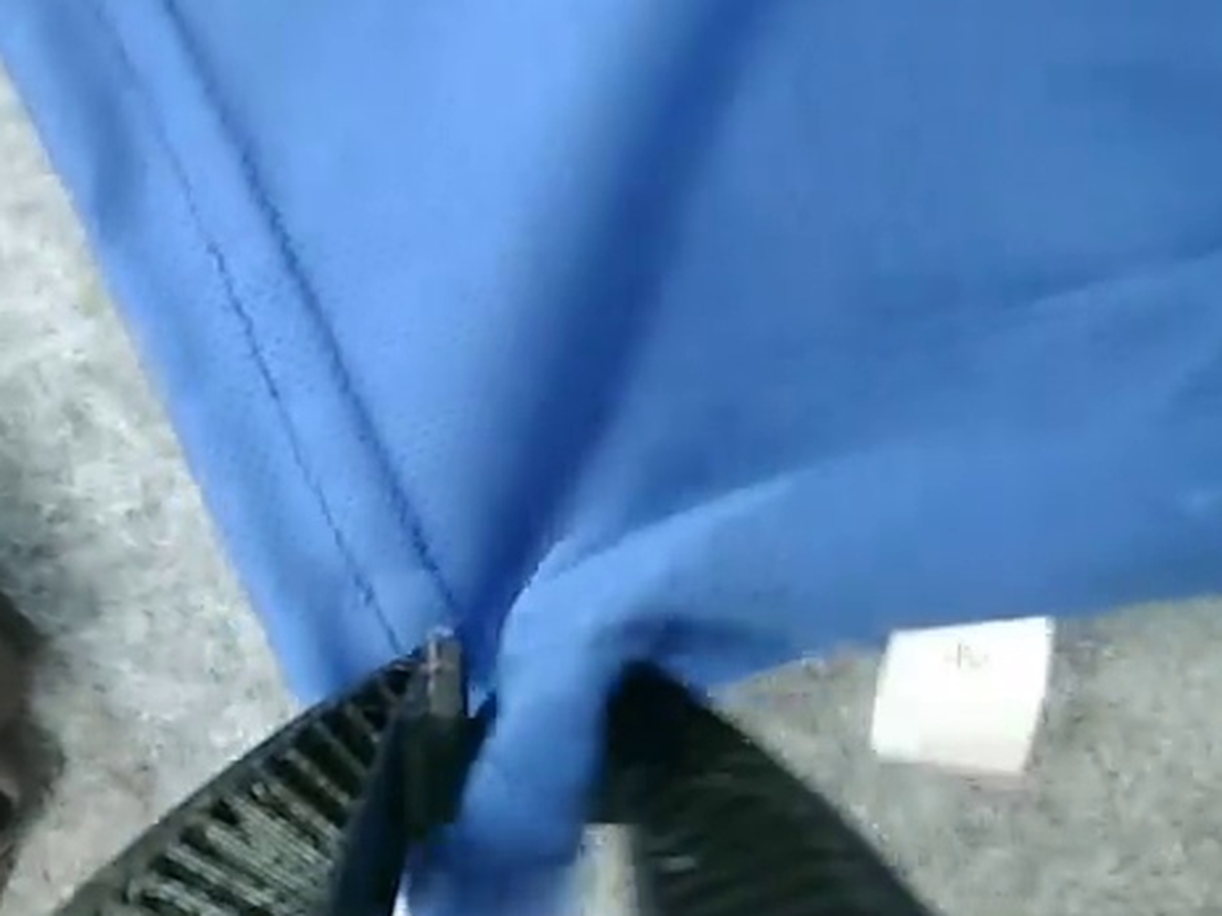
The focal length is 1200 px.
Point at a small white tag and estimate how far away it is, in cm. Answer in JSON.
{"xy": [959, 690], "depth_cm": 13.9}
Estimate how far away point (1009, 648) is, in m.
0.137
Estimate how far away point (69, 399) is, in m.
0.150
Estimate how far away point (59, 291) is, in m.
0.147
